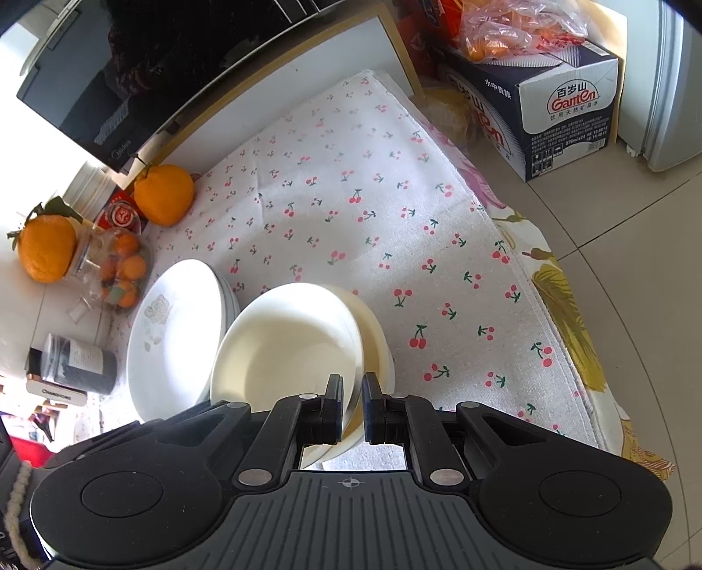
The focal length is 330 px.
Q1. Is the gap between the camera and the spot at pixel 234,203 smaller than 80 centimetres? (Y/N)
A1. Y

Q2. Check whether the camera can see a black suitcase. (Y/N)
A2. N

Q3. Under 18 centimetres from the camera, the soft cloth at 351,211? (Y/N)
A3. N

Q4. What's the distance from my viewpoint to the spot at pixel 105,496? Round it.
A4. Depth: 4 centimetres.

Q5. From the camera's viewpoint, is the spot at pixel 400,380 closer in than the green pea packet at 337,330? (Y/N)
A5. I don't see any green pea packet in this image.

